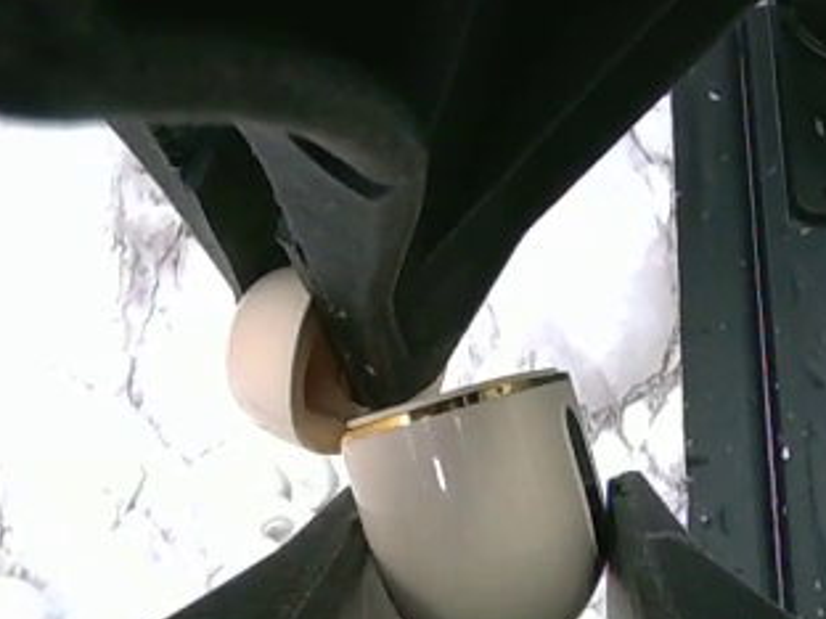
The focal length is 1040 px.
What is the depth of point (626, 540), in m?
0.115
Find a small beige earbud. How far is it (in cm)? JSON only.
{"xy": [475, 488], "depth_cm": 11.1}
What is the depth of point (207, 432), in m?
0.363
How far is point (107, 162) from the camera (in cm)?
40.5
